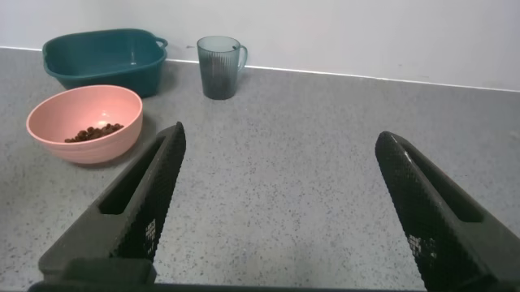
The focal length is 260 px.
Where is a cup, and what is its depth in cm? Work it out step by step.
Location: (226, 67)
Edges: (222, 36), (222, 99)
Span in the image = 99 - 36 = 63 px
Physical span ≈ 13.1 cm
Depth = focal length * physical span / span in the image = 260 * 13.1 / 63 = 54.1 cm
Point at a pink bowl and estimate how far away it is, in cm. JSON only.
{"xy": [93, 105], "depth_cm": 43.7}
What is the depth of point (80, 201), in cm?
34.7
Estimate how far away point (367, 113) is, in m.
0.571
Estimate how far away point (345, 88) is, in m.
0.651
